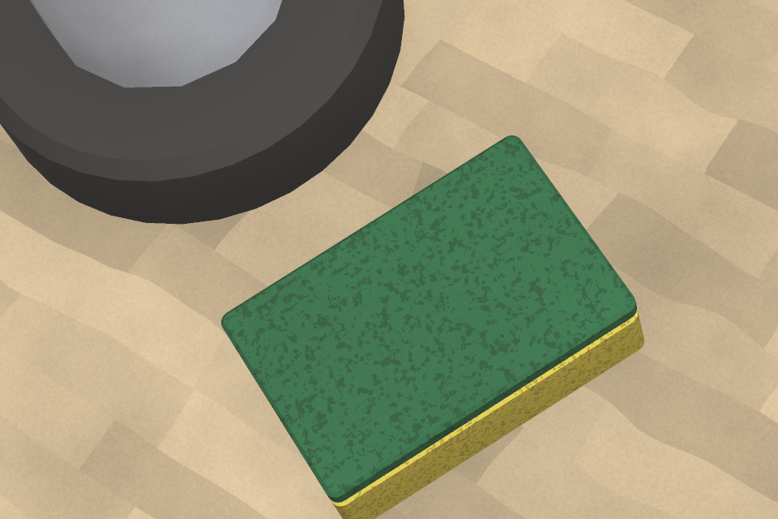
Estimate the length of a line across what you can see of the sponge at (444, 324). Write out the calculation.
Actual size: about 8.6 cm
Edge pixels: (283, 426), (588, 234)
Size in the image = sqrt((588 - 283)^2 + (426 - 234)^2) = 360 px
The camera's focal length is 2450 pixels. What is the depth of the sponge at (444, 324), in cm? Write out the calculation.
Depth = focal length * actual size / size in the image = 2450 * 8.6 / 360 = 58.5 cm
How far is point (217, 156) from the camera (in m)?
0.610
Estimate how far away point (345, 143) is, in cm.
63.5
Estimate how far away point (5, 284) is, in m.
0.644
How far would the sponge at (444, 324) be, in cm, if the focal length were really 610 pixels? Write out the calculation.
Depth = focal length * actual size / size in the image = 610 * 8.6 / 360 = 14.6 cm
